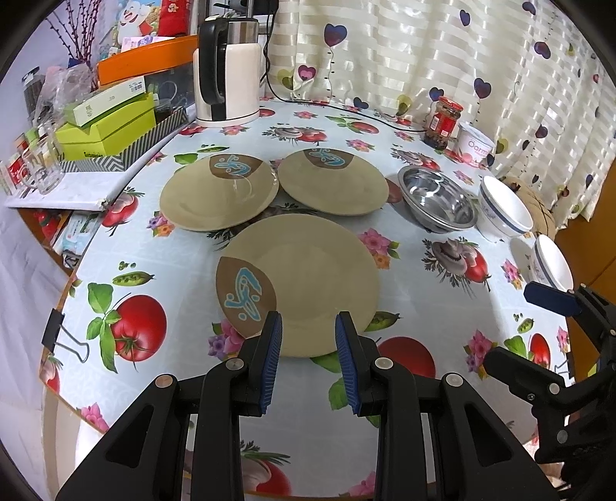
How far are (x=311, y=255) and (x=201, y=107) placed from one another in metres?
0.40

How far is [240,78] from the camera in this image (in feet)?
1.12

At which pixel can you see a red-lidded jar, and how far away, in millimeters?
(442, 121), 422 millimeters

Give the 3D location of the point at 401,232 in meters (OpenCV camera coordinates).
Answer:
(0.119, -0.033, 0.278)

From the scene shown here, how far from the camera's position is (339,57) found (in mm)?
419

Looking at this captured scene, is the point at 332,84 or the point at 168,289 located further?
the point at 332,84

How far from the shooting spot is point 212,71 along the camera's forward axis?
27.0 centimetres

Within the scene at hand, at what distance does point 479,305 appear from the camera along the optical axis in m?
0.23

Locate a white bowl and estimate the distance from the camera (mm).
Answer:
[504,210], 235 mm

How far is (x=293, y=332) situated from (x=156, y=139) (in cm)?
45.3

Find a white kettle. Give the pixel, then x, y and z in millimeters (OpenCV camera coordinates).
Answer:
(227, 73), at (-145, -342, 320)

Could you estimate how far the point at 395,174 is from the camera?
360mm

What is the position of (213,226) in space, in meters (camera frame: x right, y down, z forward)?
(-0.095, -0.033, 0.230)

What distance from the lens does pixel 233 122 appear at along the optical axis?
407 mm

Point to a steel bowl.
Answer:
(439, 200)

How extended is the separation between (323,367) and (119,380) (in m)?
0.18

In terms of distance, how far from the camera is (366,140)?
0.43m

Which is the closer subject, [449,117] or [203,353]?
[203,353]

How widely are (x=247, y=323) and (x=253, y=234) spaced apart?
0.09m

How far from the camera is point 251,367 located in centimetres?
7.8
